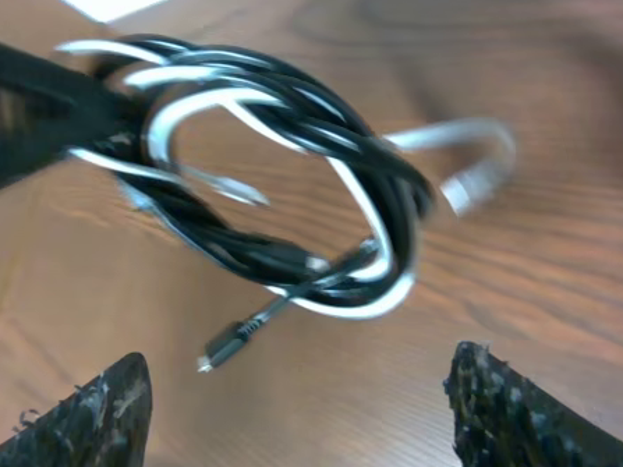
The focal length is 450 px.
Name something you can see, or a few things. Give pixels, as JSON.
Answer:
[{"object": "glossy black cable", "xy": [321, 110]}, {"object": "white cable", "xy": [365, 312]}]

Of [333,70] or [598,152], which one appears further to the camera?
[333,70]

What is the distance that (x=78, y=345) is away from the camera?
0.547 metres

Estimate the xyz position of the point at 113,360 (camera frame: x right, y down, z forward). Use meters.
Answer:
(-0.222, 0.142, 0.494)

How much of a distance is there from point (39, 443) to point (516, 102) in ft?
1.041

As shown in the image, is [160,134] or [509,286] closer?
[160,134]

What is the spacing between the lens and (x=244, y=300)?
15.71 inches

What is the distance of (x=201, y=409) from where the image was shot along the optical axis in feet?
1.293

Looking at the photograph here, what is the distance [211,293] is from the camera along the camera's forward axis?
42.7 cm

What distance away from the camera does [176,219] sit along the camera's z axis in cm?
16.4

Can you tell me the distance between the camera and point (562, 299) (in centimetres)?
25.5

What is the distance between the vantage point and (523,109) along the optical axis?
297 mm

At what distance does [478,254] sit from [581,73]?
0.414ft

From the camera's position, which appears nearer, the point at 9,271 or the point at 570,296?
the point at 570,296

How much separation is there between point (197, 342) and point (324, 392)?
0.492 feet

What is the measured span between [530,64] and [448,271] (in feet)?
0.480

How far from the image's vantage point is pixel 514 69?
30.8 cm

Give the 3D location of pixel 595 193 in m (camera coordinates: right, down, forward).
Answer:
(0.159, -0.023, 0.260)
